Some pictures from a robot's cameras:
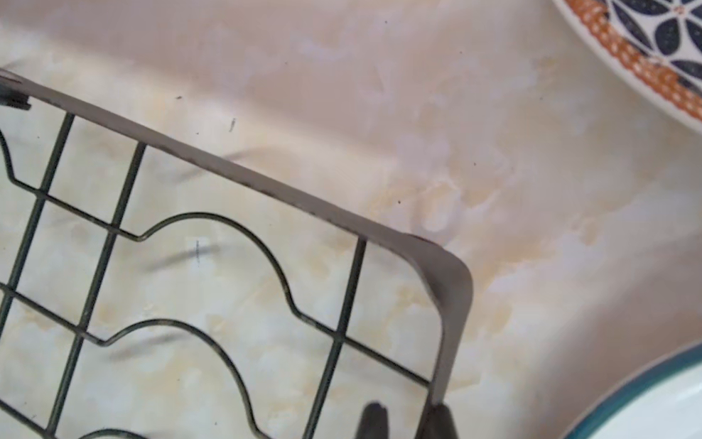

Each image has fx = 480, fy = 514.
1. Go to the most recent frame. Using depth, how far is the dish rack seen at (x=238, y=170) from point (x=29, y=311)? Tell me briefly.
Somewhere around 10.9 centimetres.
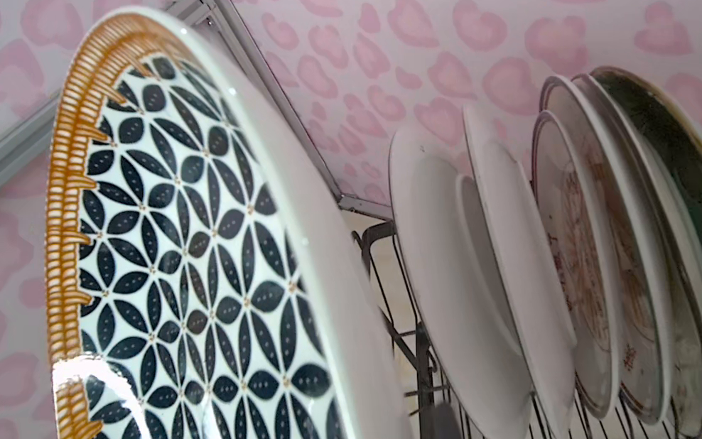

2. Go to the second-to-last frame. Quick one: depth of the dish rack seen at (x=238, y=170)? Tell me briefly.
The dish rack seen at (x=238, y=170) sits about 19.1 centimetres away.
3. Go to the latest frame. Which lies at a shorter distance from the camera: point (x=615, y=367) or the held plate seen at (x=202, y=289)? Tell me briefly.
The held plate seen at (x=202, y=289) sits closer.
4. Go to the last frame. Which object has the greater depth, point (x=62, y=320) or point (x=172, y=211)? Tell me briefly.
Point (x=62, y=320) sits farther back.
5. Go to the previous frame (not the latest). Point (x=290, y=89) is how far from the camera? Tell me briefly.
It's about 18.4 centimetres away.
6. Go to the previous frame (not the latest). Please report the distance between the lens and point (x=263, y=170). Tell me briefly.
Approximately 18.7 centimetres.
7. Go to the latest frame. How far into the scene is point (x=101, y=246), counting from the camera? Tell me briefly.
It's 19.9 centimetres away.
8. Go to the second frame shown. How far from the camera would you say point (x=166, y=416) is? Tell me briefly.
Its depth is about 20.0 centimetres.
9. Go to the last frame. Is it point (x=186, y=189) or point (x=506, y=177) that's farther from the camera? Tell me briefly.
Point (x=506, y=177) sits farther back.
